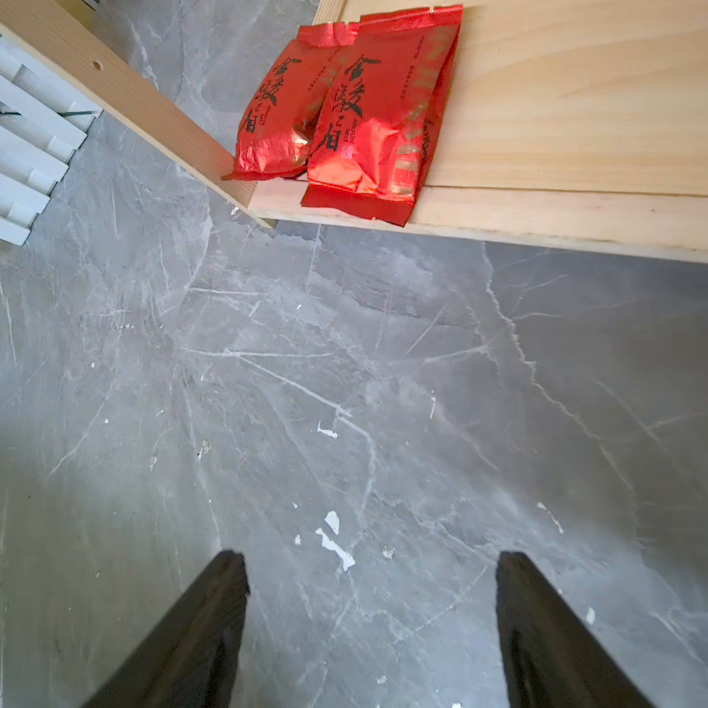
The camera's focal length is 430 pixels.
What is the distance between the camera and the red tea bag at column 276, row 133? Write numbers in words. Two hundred nineteen millimetres.
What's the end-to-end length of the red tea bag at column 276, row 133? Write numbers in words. Ninety-seven millimetres.
